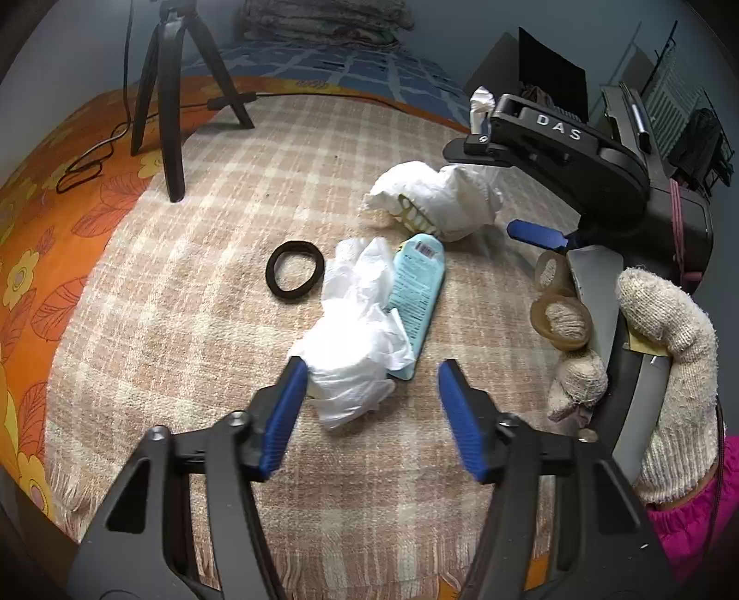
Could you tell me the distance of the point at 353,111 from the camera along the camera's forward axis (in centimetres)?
32.6

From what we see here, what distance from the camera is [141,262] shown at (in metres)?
0.147

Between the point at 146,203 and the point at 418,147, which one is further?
the point at 418,147

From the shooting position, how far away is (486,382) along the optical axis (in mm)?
169

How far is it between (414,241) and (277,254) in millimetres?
93

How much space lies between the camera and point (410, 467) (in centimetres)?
13.0

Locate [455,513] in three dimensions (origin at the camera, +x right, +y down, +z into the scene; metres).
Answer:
(0.048, 0.126, 0.120)

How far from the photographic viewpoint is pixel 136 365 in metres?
0.115

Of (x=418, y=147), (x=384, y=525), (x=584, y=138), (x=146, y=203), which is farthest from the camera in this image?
(x=418, y=147)

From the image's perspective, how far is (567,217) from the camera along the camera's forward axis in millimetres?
367

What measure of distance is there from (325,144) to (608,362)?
299 mm

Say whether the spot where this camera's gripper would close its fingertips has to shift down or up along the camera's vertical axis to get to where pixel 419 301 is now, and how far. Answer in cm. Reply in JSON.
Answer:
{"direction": "up", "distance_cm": 2.9}

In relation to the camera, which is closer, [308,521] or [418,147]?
[308,521]

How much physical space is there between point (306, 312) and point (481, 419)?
0.381ft

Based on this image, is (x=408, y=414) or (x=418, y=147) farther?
(x=418, y=147)

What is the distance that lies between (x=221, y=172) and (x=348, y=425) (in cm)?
22.3

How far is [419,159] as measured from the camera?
0.300 m

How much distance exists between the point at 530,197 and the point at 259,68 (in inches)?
26.03

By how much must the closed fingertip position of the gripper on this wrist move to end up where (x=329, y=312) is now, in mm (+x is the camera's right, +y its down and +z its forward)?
(-20, -25, 9)

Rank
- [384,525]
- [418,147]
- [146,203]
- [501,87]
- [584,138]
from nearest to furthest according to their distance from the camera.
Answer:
[584,138]
[384,525]
[146,203]
[418,147]
[501,87]

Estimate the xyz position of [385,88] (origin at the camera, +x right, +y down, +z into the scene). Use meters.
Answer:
(0.037, -0.476, 0.546)

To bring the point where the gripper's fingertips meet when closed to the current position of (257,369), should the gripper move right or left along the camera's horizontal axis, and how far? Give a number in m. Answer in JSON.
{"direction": "left", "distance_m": 0.059}

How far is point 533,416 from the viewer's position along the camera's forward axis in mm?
163

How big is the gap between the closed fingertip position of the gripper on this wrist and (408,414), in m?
0.042

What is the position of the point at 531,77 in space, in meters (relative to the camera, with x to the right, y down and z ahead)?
(0.815, -1.083, 0.958)

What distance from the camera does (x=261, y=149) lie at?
9.40 inches

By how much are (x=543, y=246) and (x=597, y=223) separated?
7.6 centimetres
